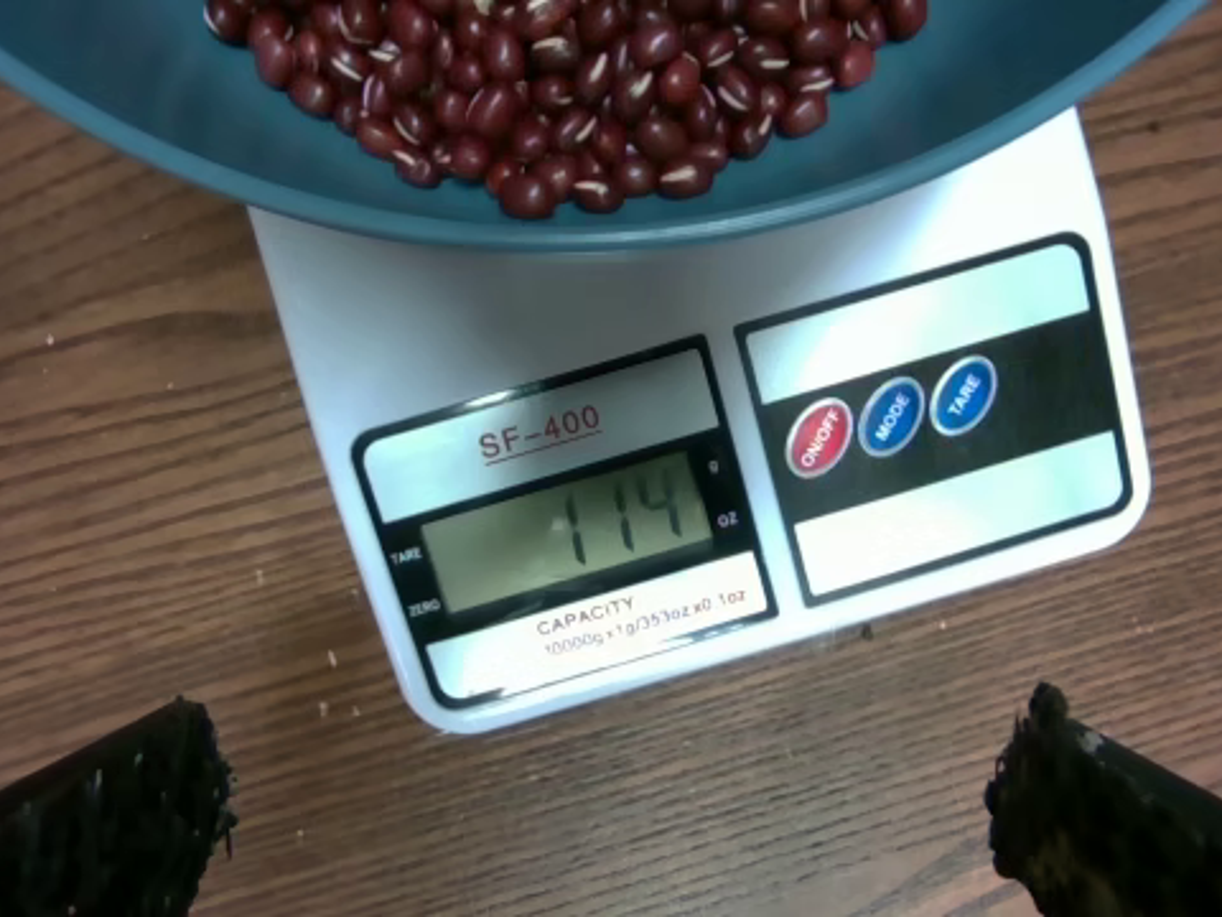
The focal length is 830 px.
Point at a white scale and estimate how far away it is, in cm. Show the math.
Pixel: (696, 449)
Endpoints: (332, 480), (1117, 284)
Apparent span = √((1117 - 332)² + (480 - 284)²) = 809 px
True span ≈ 15.2 cm
Depth = focal length × true span / apparent span = 830 × 15.2 / 809 = 15.6 cm
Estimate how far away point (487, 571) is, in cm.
15.6
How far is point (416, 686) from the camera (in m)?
0.158
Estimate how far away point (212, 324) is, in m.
0.171
